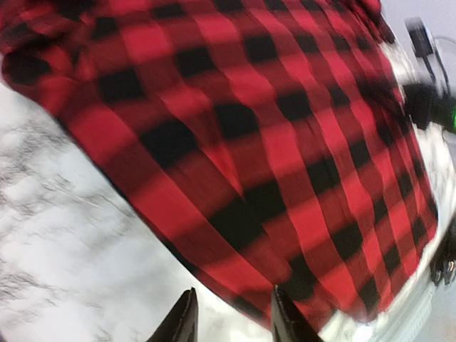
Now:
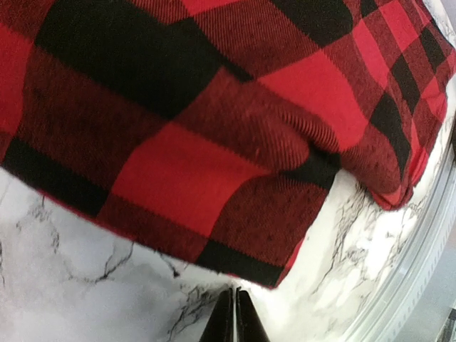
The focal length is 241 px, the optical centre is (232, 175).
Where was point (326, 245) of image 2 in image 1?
[333, 327]
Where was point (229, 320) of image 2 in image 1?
on the gripper
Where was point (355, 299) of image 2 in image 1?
out of view
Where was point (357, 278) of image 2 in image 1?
out of view
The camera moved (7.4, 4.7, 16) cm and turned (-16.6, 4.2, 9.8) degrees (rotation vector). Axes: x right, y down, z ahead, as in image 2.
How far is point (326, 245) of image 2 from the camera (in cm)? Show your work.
In image 1: (333, 327)
Lens distortion: too large to triangulate
Estimated depth ≈ 11.6 cm
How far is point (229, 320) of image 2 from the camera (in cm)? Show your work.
In image 1: it moves with the camera, so can't triangulate
Estimated depth ≈ 7.4 cm
